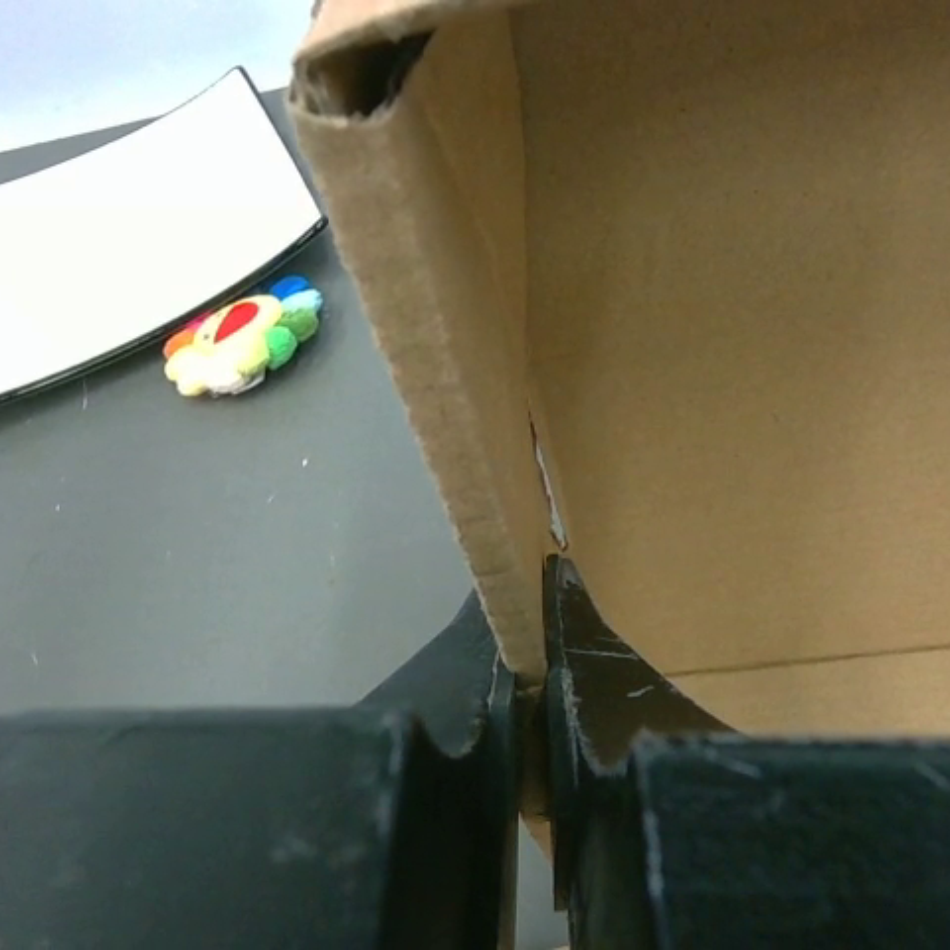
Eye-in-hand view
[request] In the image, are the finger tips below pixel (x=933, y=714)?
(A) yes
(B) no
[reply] B
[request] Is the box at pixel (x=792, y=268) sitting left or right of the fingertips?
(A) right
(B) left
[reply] A
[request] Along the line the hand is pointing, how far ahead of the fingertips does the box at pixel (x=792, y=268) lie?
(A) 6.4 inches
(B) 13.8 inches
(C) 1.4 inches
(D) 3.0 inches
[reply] C
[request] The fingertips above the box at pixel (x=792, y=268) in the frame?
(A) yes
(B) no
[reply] B
